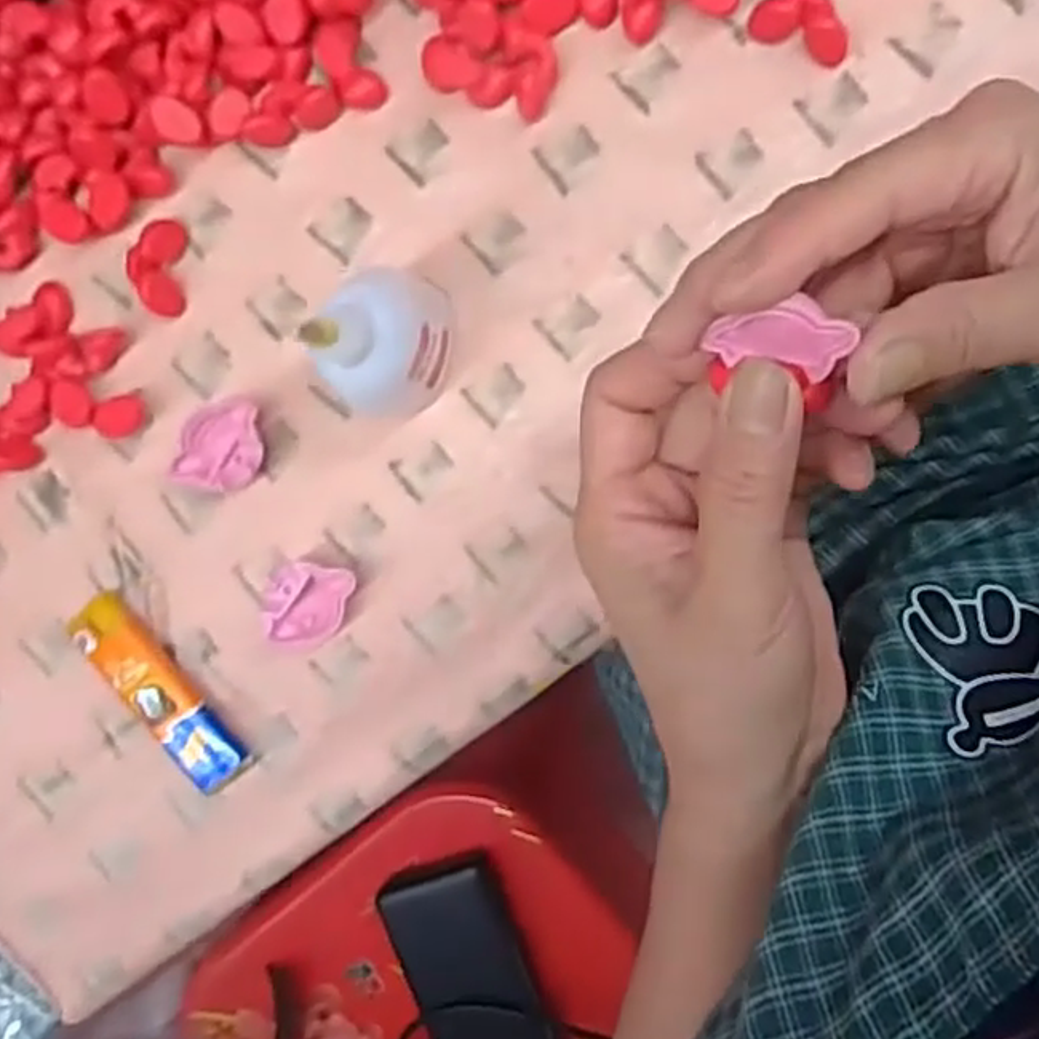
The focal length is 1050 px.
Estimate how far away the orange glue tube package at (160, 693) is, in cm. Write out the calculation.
Opposite edges: (86, 606), (234, 780)
Actual size ≈ 8.1 cm
Apparent size = √((234 - 86)² + (780 - 606)²) = 228 px
Depth = focal length × actual size / apparent size = 1050 × 8.1 / 228 = 37.3 cm
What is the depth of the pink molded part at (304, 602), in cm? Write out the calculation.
Opposite edges: (263, 600), (354, 600)
Actual size ≈ 3.2 cm
Apparent size = 354 - 263 = 91 px
Depth = focal length × actual size / apparent size = 1050 × 3.2 / 91 = 36.9 cm
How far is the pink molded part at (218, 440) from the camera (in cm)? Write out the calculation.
Opposite edges: (221, 401), (221, 495)
Actual size ≈ 3.2 cm
Apparent size = 495 - 401 = 94 px
Depth = focal length × actual size / apparent size = 1050 × 3.2 / 94 = 35.7 cm
